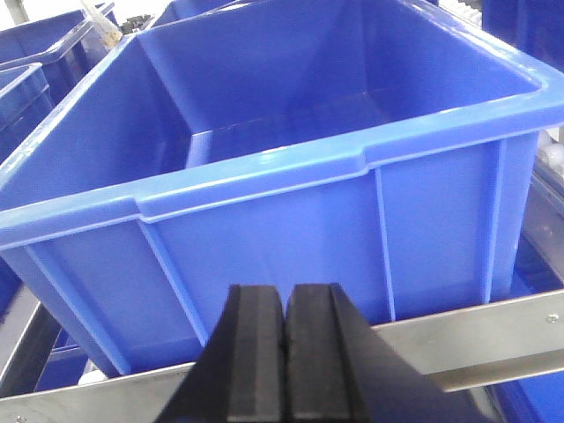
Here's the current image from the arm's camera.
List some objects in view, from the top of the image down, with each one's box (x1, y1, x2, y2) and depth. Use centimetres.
blue plastic bin: [0, 0, 564, 375], 23.3 cm
blue plastic bin: [482, 0, 518, 45], 60.8 cm
blue plastic bin: [516, 0, 564, 71], 52.9 cm
blue plastic bin: [0, 3, 115, 104], 70.9 cm
blue plastic bin: [0, 63, 53, 162], 56.2 cm

